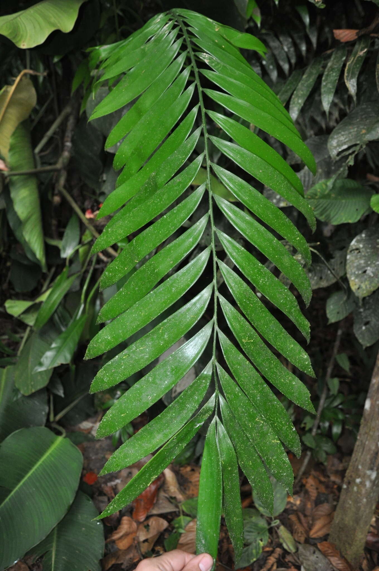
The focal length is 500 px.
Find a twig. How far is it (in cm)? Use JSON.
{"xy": [321, 402], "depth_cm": 121.2}
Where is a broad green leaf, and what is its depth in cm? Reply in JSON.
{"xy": [26, 191], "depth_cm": 114.9}
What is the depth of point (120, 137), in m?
0.712
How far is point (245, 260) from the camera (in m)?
0.649
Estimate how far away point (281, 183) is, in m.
0.665
